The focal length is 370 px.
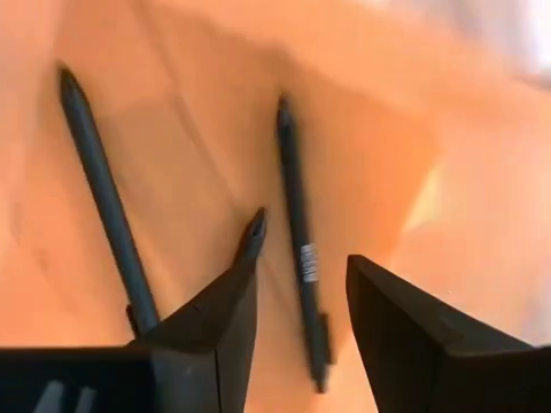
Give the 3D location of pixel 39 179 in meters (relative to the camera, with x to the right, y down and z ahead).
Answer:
(-0.101, -0.012, 0.155)

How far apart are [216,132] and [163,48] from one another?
0.04m

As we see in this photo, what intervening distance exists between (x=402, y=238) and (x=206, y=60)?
0.12 meters

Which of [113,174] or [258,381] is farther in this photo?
[258,381]

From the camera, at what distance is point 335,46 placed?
155 mm

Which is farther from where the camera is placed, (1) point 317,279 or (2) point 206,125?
(1) point 317,279

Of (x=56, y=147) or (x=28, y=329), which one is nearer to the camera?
(x=56, y=147)

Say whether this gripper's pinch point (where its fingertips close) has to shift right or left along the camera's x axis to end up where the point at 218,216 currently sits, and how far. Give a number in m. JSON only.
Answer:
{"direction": "left", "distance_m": 0.035}

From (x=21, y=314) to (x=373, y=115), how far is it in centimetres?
18.7

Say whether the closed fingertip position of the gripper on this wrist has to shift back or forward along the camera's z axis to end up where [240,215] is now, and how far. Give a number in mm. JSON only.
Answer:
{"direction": "forward", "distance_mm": 61}

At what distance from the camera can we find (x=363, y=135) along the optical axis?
0.17 metres

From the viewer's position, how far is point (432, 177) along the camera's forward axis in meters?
0.18

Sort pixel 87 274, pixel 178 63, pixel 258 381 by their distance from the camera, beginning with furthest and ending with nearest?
1. pixel 258 381
2. pixel 87 274
3. pixel 178 63

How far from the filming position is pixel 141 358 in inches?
1.32

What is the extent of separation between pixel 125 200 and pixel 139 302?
4.8cm

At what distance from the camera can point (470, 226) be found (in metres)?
0.19

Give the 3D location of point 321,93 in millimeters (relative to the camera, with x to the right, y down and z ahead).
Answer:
(20, -48, 159)

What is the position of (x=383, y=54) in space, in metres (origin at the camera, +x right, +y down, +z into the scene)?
(0.046, -0.065, 0.158)

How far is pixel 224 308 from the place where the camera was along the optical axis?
7.1cm

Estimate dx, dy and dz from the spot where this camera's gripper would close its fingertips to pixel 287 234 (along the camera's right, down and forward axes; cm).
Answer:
(-0.3, -0.5, 6.6)

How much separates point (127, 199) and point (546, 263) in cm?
21.4

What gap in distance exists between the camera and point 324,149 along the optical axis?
0.17 metres

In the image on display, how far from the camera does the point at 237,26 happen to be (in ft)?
0.49

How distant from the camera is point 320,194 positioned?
0.17m

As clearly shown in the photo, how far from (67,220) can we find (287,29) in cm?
12.5

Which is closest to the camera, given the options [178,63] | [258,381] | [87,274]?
[178,63]

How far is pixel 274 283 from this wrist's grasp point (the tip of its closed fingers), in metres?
0.08
